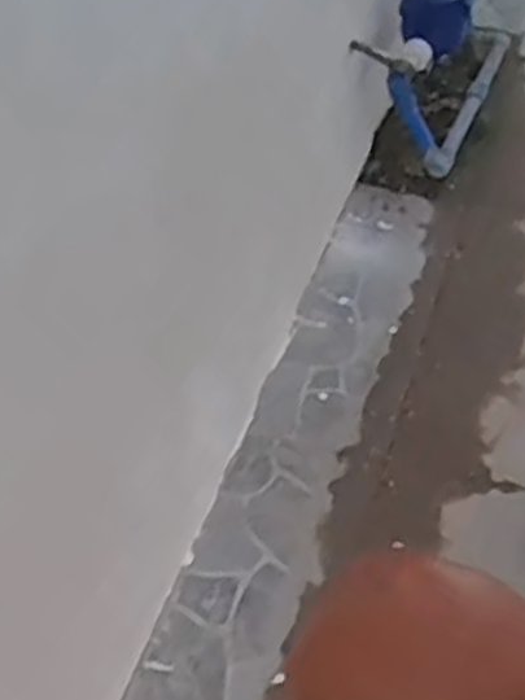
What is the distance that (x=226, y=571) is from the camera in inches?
35.14

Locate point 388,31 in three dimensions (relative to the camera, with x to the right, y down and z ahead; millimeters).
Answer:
(148, -377, 1118)

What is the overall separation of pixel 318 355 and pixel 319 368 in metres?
0.019

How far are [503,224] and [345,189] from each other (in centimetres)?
19.6

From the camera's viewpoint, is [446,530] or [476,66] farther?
[476,66]

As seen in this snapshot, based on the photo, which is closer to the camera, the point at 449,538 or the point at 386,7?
the point at 449,538

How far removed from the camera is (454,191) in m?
1.170

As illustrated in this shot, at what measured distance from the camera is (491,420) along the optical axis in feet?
3.142

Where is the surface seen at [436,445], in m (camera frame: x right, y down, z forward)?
(0.171, 0.094, 0.957)

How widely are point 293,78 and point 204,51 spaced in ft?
0.396

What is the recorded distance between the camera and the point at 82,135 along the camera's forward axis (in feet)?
4.130

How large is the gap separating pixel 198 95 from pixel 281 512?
0.546 meters

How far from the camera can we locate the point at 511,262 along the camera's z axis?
1.107m

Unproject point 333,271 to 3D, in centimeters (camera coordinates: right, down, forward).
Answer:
(8.2, -9.0, 111.2)

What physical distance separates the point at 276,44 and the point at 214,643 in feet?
2.199

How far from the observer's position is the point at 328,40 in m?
1.101

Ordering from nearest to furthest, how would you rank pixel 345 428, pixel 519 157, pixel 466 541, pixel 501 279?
1. pixel 466 541
2. pixel 345 428
3. pixel 501 279
4. pixel 519 157

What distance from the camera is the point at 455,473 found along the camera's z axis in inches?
36.54

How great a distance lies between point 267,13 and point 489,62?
1.129ft

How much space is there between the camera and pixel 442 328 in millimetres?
1037

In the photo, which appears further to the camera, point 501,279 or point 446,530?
point 501,279

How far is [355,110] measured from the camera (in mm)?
1151

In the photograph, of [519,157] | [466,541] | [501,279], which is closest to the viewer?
[466,541]
